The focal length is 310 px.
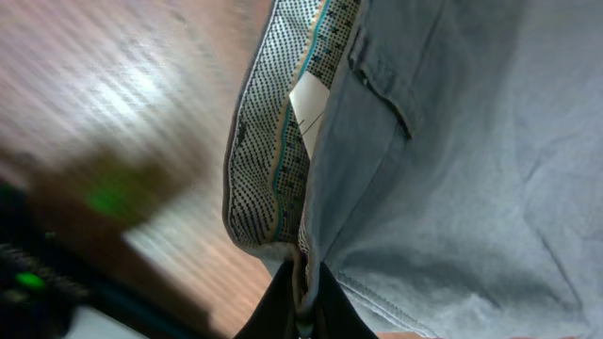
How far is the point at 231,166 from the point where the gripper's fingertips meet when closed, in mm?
74

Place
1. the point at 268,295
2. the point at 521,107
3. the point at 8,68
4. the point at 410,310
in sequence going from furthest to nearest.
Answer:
the point at 410,310
the point at 521,107
the point at 8,68
the point at 268,295

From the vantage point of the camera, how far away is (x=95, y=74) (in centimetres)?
13.5

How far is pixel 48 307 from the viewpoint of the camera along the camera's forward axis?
14.0 cm

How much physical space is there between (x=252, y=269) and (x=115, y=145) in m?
0.106

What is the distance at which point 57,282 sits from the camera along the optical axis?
0.144m

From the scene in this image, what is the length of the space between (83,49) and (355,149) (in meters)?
0.134

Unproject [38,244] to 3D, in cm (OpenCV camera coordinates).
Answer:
(-13.3, 3.7, 15.1)

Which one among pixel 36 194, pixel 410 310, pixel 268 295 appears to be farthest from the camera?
pixel 410 310

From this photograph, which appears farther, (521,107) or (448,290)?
(448,290)

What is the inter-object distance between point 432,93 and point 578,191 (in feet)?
0.423

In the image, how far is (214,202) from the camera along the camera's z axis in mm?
171

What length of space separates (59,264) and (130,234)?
1.31 inches

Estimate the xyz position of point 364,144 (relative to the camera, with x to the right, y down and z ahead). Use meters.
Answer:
(0.033, -0.014, 0.167)

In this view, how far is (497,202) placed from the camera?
20.0 centimetres

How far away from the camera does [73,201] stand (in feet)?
0.511

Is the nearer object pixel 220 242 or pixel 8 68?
pixel 8 68

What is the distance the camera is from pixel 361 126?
163mm

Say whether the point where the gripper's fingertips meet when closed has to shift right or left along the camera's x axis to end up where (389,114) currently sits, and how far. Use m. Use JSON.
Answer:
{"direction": "right", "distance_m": 0.048}

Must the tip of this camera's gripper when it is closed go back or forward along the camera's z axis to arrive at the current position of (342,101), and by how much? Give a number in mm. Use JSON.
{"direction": "forward", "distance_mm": 59}

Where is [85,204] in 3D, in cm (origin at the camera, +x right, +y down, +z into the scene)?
(-11.4, 1.8, 15.8)

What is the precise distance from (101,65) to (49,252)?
0.323 ft

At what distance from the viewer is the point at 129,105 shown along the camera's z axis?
0.143 m

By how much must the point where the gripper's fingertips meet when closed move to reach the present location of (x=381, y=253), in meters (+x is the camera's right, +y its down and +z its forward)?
(0.049, 0.018, 0.094)

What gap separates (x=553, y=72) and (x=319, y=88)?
13.5cm

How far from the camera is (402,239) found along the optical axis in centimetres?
19.2
